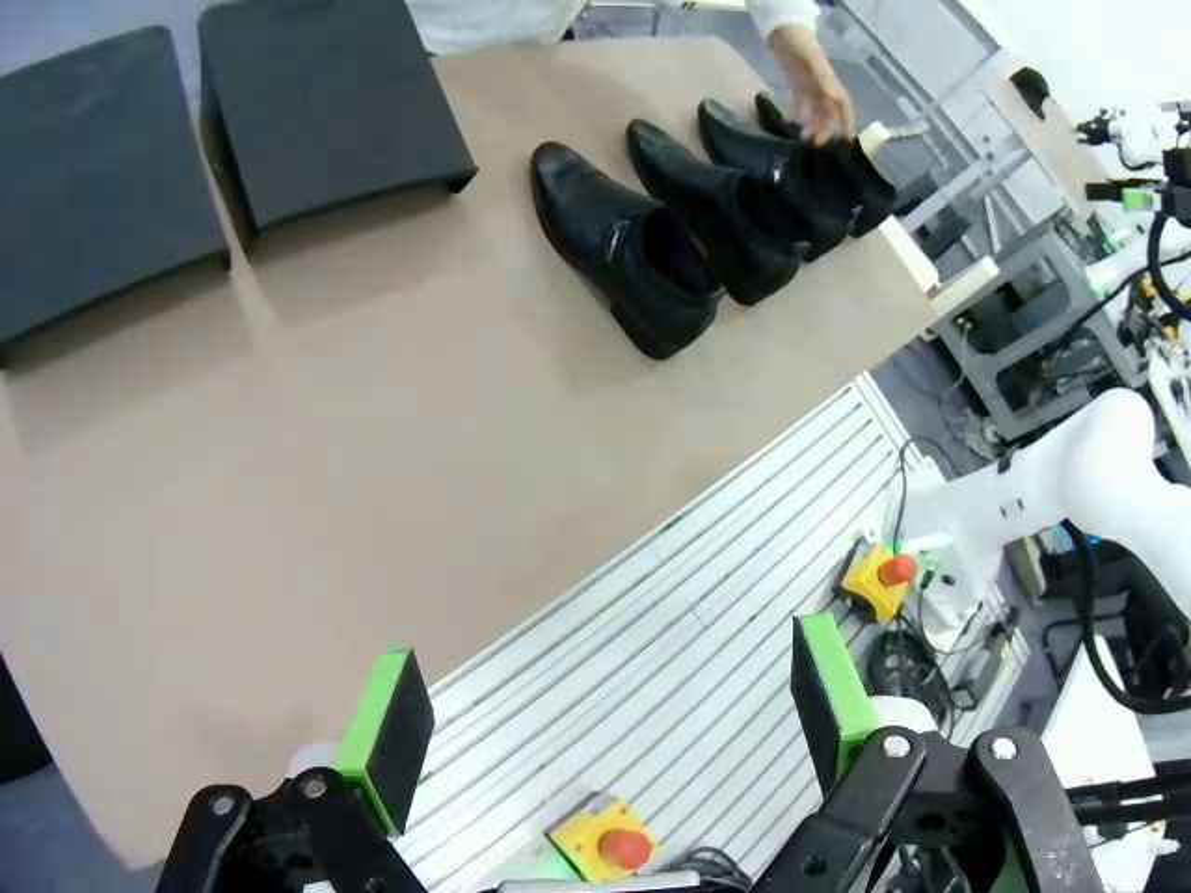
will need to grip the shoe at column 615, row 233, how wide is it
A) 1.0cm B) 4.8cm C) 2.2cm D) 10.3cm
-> D)
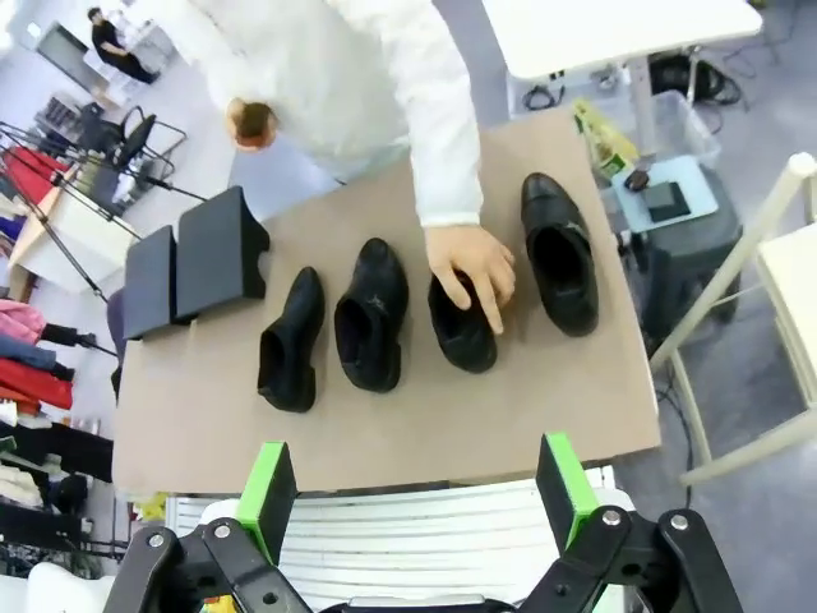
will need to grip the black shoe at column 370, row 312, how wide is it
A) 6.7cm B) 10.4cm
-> B)
